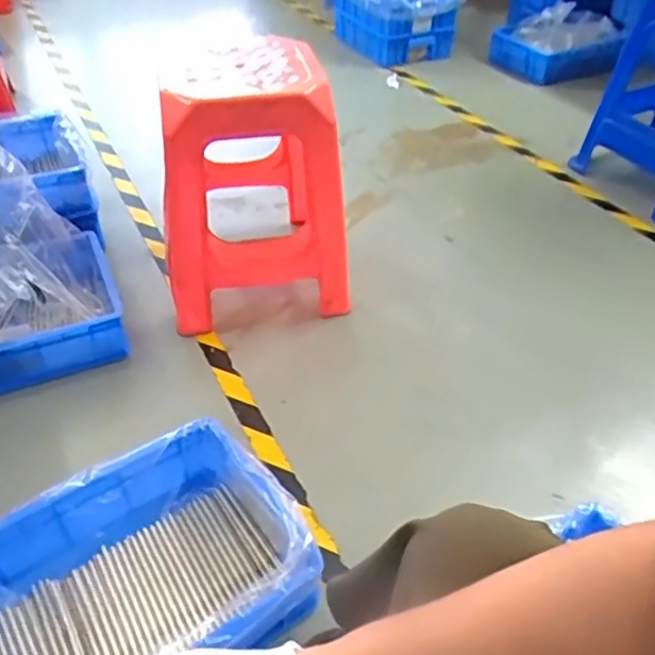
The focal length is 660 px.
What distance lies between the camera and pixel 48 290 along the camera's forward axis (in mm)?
1266

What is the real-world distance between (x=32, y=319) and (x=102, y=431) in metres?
0.260

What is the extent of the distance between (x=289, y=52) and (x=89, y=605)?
1094mm

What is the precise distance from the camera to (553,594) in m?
0.335

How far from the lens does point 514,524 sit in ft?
1.485

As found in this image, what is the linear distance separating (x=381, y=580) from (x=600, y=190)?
151.2 centimetres

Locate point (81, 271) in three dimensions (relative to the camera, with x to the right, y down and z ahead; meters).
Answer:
(-0.521, -0.118, 1.391)

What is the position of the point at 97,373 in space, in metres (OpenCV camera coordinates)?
(-0.444, 0.089, 1.267)

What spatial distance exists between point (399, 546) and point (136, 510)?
0.618m

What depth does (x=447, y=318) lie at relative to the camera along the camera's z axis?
1545mm

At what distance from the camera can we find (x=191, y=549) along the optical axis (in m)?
0.950

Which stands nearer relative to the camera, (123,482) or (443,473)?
(123,482)

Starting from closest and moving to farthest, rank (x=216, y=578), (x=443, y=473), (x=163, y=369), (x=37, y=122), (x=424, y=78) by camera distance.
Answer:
(x=216, y=578) < (x=443, y=473) < (x=163, y=369) < (x=37, y=122) < (x=424, y=78)

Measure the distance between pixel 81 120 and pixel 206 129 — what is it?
1.397 meters

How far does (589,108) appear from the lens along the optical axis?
2571 mm

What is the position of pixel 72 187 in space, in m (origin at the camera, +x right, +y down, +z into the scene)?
(-0.587, -0.322, 1.514)

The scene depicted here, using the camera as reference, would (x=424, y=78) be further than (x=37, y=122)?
Yes

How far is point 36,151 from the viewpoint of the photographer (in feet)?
5.696

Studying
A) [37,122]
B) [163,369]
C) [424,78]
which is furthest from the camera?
[424,78]

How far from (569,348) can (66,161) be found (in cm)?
123.2

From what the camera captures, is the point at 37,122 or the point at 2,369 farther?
the point at 37,122

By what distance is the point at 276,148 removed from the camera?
1.565 m

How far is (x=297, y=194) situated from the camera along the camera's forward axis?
1.724 m
